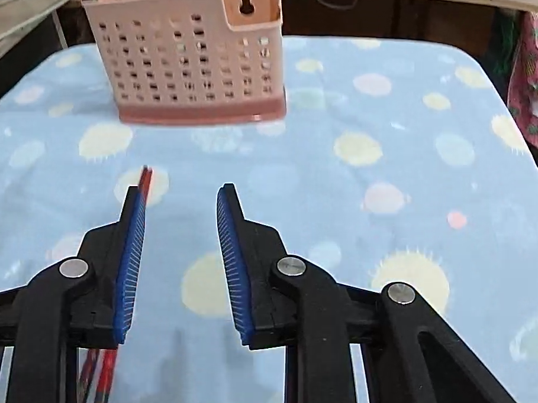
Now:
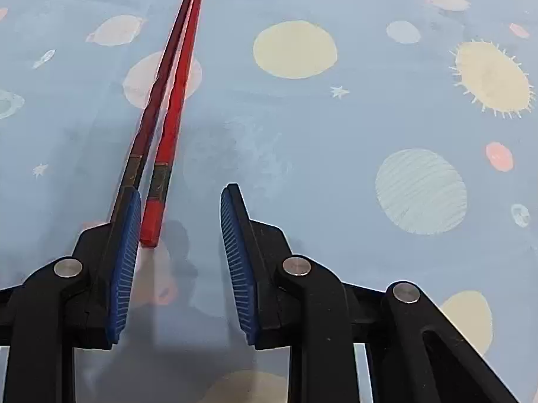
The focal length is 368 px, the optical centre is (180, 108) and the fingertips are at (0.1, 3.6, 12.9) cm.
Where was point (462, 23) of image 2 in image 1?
[391, 231]
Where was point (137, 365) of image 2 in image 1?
out of view
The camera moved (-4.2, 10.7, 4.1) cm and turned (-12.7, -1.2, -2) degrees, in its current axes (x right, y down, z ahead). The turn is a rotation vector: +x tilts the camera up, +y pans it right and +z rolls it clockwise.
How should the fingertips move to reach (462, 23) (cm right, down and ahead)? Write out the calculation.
Match in image 1: (391, 231)
Lens distortion: too large to triangulate
Estimated depth ≈ 20.5 cm
Right of the camera ≈ 20.7 cm
Down from the camera ≈ -6.2 cm
Offset = (right, down, depth) - fingertips = (20.7, -6.2, 20.5) - (0.1, 3.6, 12.9) = (20.6, -9.8, 7.6) cm
Between the fingers? no
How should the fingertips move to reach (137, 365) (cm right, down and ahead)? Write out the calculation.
Match in image 1: out of view, so can't triangulate
Estimated depth ≈ 11.6 cm
Right of the camera ≈ -1.7 cm
Down from the camera ≈ 10.0 cm
Offset = (right, down, depth) - fingertips = (-1.7, 10.0, 11.6) - (0.1, 3.6, 12.9) = (-1.8, 6.4, -1.3) cm
Between the fingers? no
